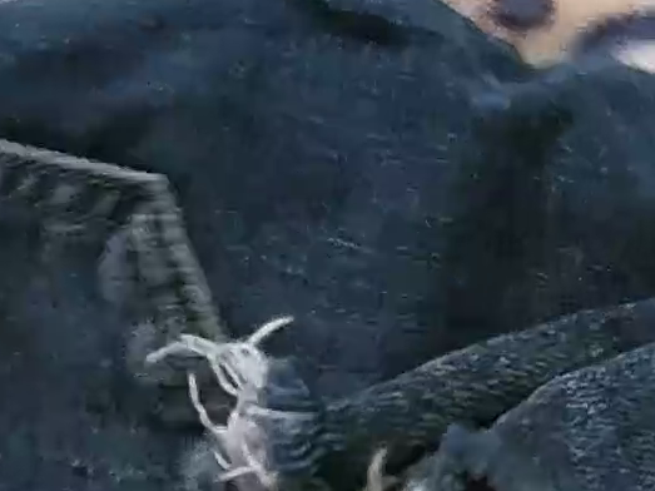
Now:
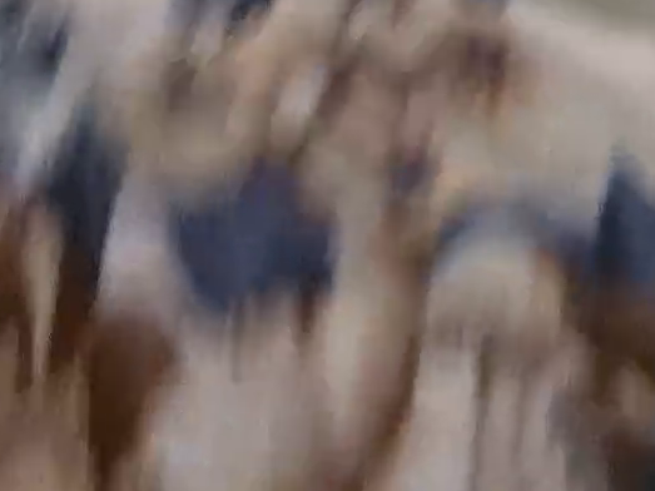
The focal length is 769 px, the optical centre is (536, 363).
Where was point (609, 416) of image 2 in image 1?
out of view
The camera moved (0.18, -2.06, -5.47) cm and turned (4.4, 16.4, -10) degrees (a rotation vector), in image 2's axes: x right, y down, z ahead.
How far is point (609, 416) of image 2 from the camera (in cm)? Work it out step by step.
In image 1: out of view, so can't triangulate
Depth by eye ≈ 21.7 cm
